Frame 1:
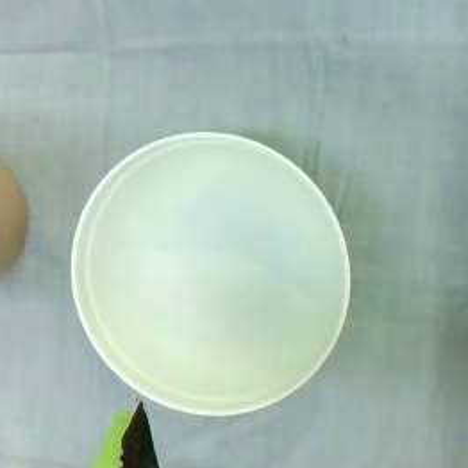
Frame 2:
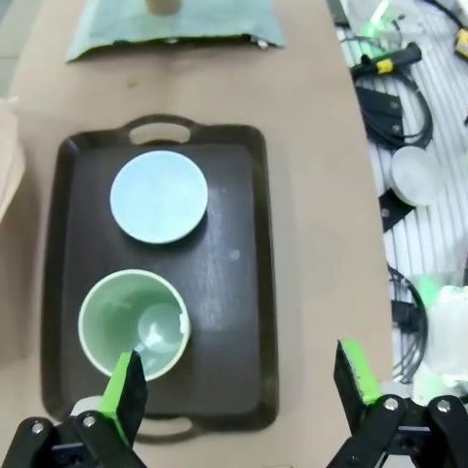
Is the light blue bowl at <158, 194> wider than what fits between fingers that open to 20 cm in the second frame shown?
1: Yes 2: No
2
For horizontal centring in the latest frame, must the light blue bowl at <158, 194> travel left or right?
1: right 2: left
1
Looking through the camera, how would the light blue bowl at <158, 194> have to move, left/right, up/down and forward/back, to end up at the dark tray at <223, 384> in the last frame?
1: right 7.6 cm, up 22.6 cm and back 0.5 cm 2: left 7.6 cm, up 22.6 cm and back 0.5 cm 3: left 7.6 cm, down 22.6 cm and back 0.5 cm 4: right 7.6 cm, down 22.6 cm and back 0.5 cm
4
